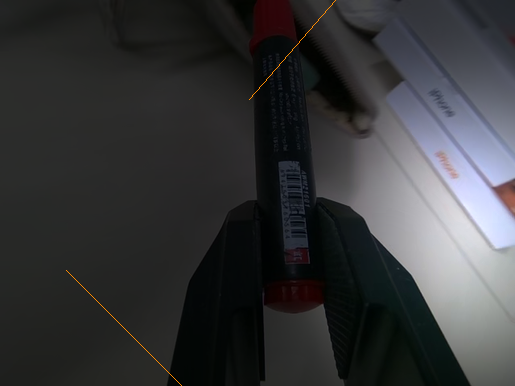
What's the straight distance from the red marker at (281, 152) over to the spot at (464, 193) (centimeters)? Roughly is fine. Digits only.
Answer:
28
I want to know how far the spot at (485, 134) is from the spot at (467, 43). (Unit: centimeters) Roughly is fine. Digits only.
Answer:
8
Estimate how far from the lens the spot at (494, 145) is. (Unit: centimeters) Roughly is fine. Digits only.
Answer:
27
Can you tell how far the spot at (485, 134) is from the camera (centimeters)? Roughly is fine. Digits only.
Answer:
28
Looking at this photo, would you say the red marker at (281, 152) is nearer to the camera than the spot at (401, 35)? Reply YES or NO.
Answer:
YES.
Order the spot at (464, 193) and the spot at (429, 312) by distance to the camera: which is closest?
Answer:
spot at (429, 312)
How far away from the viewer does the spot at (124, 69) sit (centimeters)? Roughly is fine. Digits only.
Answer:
19
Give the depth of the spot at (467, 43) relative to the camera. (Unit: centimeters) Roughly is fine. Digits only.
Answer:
27
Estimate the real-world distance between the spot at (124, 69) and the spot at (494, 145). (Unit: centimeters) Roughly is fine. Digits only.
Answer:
30
